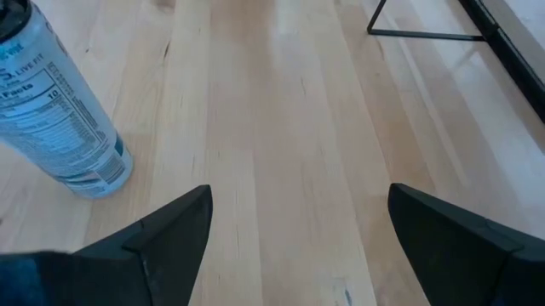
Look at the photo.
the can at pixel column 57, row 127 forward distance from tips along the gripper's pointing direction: 5.6 centimetres
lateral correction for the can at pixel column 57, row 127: left
